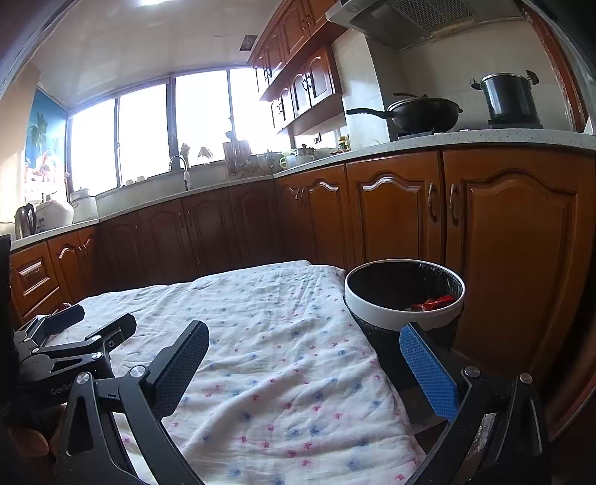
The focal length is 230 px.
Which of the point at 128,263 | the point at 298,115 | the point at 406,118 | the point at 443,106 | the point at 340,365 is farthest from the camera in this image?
the point at 298,115

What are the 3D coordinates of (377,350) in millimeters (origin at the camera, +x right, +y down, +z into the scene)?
(101, 126, 279)

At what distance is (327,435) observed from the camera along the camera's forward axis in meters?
0.149

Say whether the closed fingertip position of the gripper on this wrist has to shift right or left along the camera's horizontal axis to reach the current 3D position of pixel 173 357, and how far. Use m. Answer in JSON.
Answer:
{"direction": "left", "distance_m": 0.053}

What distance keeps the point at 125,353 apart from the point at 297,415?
30.5 centimetres

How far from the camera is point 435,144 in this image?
18.85 inches

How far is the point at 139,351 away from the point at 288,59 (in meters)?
1.886

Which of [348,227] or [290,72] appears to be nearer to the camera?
[348,227]

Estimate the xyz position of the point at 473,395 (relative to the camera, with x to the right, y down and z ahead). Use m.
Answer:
(0.056, 0.046, 0.049)

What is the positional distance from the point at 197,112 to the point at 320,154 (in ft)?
4.581

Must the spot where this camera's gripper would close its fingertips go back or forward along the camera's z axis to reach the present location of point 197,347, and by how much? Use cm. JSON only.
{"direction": "back", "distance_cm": 3.5}

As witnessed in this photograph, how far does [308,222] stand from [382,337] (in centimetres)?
109.9

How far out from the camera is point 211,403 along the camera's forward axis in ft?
0.627

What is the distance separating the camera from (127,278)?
4.362 ft

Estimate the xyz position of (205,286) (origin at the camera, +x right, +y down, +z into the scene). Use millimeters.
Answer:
(-228, 72, 504)

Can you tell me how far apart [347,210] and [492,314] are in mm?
706

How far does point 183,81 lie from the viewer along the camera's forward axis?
1.694 metres

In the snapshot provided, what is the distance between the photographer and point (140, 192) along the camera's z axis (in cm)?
171.5

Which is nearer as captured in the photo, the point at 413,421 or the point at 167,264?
the point at 413,421

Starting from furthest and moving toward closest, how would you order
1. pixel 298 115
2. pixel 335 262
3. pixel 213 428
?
pixel 298 115, pixel 335 262, pixel 213 428

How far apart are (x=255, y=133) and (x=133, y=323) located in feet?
7.958

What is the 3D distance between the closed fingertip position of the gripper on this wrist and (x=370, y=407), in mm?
123

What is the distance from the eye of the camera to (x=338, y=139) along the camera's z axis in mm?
1695

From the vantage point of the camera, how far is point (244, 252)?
1.697m

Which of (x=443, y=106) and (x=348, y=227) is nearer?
(x=443, y=106)

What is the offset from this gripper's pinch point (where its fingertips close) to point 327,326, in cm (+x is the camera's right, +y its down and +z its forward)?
(3.3, 6.0, 17.5)

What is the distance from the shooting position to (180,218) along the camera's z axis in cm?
144.8
